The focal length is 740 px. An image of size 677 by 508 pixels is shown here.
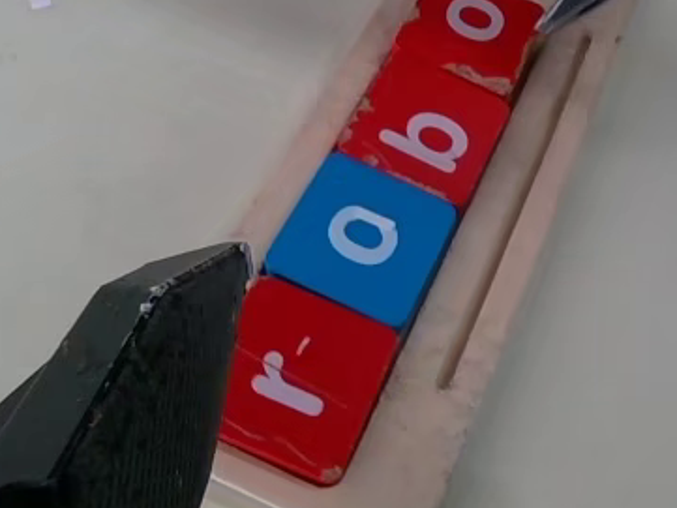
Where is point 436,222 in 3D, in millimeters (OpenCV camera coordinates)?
(21, -7, 154)

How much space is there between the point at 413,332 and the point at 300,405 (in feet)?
0.091

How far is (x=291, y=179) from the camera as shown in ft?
0.528

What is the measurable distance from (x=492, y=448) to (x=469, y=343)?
21mm

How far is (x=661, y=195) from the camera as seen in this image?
0.548ft

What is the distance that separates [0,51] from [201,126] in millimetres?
50

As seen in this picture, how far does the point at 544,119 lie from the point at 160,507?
13.3cm

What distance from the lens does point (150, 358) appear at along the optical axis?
0.073m

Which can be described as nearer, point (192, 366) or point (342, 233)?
point (192, 366)

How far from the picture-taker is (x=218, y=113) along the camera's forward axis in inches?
6.91

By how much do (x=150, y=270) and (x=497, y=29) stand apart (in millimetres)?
125

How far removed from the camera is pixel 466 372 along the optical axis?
5.77 inches

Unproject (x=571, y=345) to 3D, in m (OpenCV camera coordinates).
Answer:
(0.049, 0.019, 0.151)

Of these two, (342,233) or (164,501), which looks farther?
(342,233)

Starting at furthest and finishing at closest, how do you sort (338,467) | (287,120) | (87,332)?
(287,120), (338,467), (87,332)

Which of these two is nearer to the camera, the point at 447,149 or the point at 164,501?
the point at 164,501

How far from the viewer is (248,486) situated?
13.6 cm

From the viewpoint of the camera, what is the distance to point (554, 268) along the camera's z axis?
0.521ft

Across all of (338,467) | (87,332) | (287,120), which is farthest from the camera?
(287,120)

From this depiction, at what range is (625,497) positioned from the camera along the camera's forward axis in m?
0.138

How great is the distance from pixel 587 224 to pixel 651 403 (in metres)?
0.042

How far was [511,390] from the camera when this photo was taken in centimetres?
14.7

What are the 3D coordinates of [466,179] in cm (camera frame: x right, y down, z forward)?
(2.8, -1.6, 16.0)
